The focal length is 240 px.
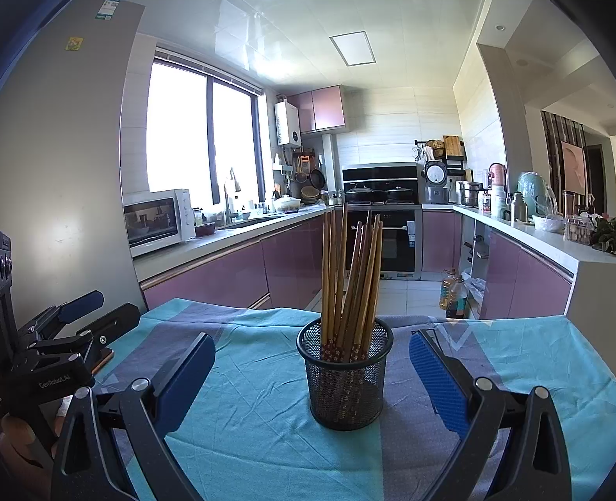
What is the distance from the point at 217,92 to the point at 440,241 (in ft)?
8.32

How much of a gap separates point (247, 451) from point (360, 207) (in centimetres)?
236.7

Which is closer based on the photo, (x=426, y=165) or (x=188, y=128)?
(x=188, y=128)

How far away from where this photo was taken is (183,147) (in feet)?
4.76

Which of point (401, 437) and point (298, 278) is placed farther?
point (298, 278)

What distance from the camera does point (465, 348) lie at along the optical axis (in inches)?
10.52

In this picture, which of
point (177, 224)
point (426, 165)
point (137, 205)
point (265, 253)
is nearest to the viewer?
point (137, 205)

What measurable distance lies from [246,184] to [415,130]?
2.03 metres

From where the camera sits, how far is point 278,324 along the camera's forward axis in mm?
394

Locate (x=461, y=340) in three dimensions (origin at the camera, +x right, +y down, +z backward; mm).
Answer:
(228, 129, -285)

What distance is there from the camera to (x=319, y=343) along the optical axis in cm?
23.1

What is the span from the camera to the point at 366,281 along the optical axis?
0.23 metres

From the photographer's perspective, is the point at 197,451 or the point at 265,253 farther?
the point at 265,253

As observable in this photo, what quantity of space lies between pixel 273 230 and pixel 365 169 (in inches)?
68.02

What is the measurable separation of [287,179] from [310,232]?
0.90 m

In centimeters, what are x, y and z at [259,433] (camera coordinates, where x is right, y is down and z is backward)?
(-5.0, 18.4, -18.7)

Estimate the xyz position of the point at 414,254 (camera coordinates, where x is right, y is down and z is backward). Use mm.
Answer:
(1074, 33, -2262)

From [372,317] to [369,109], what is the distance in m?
3.00

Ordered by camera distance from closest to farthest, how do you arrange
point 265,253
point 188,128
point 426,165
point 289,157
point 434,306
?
1. point 265,253
2. point 188,128
3. point 434,306
4. point 426,165
5. point 289,157

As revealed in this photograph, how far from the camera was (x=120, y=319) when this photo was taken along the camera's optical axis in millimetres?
115

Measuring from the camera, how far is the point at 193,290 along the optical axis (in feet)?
2.63

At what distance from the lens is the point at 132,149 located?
96.7 centimetres

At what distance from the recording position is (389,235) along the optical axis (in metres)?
2.32
